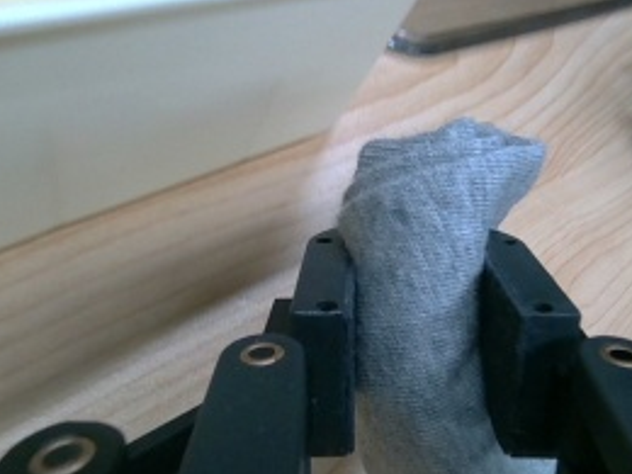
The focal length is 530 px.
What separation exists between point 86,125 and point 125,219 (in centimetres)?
5.0

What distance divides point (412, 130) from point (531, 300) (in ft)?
0.49

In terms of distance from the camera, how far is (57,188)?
12.5cm

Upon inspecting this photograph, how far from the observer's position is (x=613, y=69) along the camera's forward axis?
0.959 feet

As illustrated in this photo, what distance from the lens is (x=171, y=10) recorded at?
9.4 cm

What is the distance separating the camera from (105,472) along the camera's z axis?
2.12 inches

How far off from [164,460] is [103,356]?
0.267 ft

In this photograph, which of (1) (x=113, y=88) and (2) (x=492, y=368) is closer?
(2) (x=492, y=368)

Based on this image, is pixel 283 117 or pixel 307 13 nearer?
pixel 307 13

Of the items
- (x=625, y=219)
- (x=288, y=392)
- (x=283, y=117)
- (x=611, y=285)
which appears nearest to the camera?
(x=288, y=392)

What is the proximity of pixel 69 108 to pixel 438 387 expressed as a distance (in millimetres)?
84

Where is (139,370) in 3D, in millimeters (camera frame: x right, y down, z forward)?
(-45, 34, 138)

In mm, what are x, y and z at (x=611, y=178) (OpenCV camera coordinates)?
(143, -28, 241)

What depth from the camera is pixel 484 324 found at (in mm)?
84

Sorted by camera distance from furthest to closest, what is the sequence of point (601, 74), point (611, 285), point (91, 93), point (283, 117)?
point (601, 74) → point (611, 285) → point (283, 117) → point (91, 93)

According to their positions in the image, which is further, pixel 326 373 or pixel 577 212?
pixel 577 212

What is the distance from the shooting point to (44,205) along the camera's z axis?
0.13m

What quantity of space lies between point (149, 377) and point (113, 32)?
0.09 meters

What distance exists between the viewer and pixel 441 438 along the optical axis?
0.269ft

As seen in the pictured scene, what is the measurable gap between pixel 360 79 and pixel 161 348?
0.10 metres

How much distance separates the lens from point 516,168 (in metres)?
0.09

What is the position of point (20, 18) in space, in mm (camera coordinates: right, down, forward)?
(-42, -31, 78)

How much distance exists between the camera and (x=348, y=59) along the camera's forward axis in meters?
0.15
